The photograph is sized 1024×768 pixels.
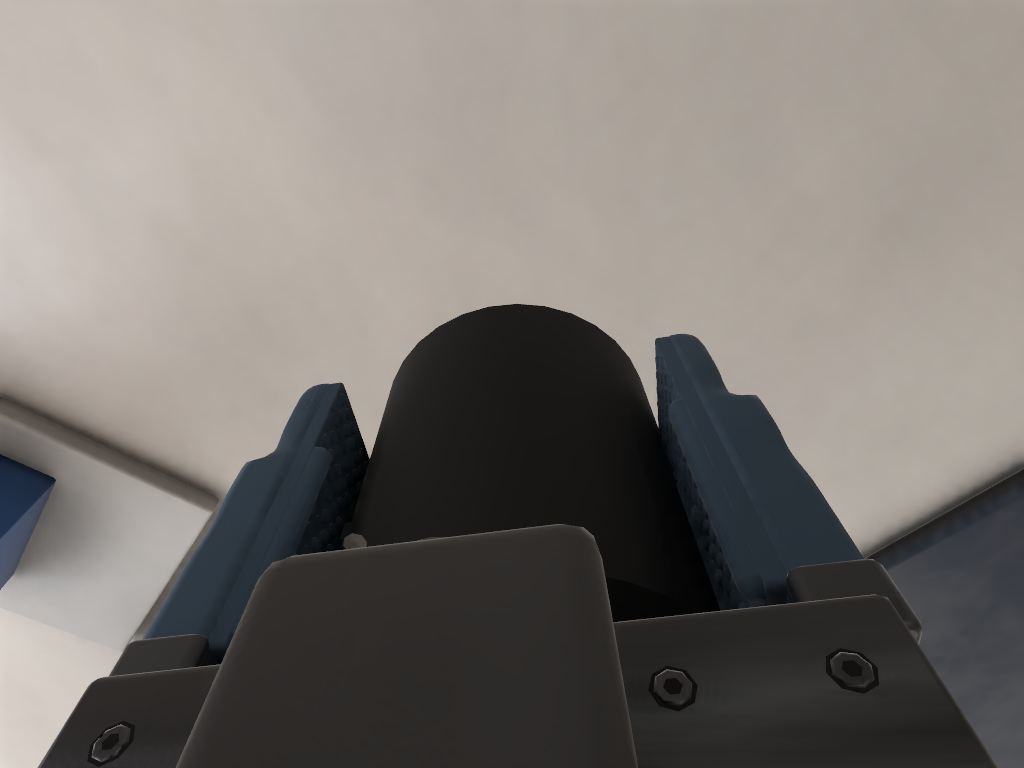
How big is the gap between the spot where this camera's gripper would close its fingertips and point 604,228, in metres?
0.140

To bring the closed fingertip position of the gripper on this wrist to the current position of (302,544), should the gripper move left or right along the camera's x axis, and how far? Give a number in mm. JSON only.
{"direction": "left", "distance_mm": 38}

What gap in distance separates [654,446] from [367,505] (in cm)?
6.4

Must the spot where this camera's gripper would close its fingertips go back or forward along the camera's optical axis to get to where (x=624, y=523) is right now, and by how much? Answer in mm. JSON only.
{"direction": "back", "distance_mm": 54}

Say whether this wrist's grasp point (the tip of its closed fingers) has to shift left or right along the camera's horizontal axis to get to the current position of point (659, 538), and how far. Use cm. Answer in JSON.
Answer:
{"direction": "right", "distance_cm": 2.7}

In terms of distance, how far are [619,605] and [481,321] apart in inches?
3.62

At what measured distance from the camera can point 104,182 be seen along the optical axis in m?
0.258

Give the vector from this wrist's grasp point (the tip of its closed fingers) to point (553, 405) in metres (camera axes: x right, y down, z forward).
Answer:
(0.010, -0.001, -0.029)

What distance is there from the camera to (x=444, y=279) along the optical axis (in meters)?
0.281

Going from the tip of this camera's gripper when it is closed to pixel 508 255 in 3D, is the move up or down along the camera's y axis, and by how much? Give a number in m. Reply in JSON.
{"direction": "up", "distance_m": 0.063}

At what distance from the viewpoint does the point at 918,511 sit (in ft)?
1.170

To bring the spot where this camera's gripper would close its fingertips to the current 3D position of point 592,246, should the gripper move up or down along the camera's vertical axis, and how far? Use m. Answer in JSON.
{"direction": "up", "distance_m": 0.066}

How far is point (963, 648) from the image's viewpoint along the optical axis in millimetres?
400

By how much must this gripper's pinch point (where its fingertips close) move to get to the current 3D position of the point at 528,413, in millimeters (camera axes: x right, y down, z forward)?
(5, 0, -32)

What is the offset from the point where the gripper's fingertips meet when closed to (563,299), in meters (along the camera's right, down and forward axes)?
(0.026, -0.045, 0.128)

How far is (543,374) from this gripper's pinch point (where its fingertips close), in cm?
2.2

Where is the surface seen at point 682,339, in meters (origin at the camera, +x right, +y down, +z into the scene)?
(0.040, -0.010, 0.143)

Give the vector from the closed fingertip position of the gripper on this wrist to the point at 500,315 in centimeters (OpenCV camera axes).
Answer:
(-0.1, -2.4, 0.9)

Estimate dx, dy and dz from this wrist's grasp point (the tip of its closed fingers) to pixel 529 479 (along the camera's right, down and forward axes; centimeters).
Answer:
(0.5, 1.1, -5.0)

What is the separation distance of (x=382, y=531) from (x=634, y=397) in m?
0.072
